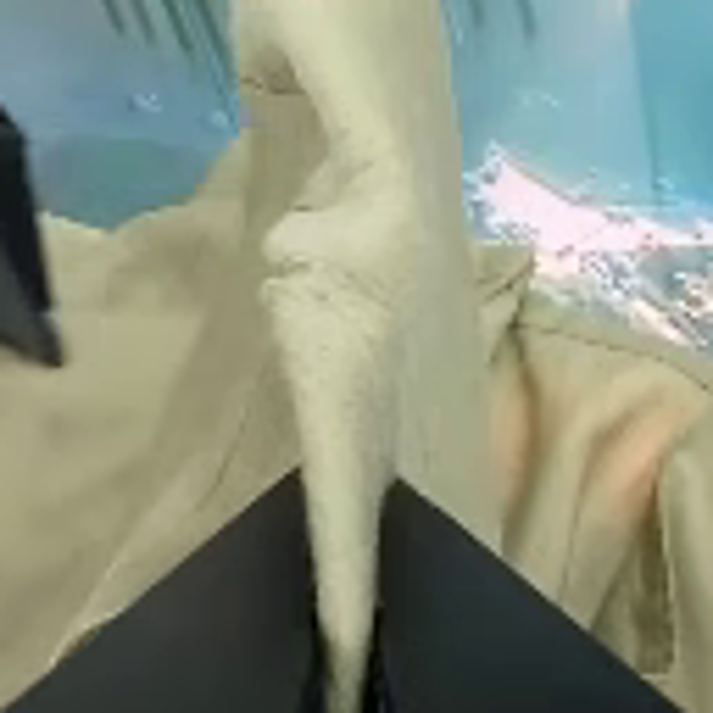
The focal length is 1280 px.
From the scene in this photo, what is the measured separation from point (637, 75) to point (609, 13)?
64 millimetres

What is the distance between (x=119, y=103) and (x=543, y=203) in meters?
0.290

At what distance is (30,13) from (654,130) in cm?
45.6

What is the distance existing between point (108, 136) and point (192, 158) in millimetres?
64

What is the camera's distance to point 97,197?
2.201 feet

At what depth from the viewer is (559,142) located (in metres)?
0.602

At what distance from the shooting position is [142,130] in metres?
0.715

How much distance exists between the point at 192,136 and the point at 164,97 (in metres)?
0.047

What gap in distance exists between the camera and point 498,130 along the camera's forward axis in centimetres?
62.7

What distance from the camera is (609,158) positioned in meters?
0.584

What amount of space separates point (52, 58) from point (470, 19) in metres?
0.268

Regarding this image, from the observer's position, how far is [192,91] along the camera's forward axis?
748 millimetres

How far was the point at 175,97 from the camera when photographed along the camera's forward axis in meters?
0.740

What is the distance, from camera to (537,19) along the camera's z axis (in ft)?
2.251

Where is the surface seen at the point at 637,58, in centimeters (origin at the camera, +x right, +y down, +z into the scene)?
(14.0, -14.8, 63.6)

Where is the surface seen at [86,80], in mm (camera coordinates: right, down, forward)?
(-163, -166, 764)

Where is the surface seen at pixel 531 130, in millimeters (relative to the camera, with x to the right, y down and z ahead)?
(84, -109, 614)

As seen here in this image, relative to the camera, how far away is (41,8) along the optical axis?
0.849 m
